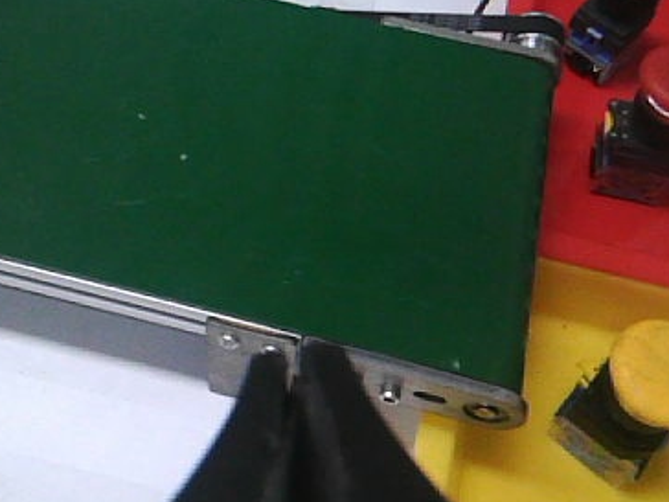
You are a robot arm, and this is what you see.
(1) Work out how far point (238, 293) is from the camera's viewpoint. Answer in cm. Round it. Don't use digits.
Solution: Thirty-two centimetres.
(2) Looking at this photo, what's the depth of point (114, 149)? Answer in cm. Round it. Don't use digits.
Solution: Thirty-four centimetres.
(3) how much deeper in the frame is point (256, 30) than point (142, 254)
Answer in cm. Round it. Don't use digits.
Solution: Five centimetres.
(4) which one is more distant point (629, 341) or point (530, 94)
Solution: Point (530, 94).
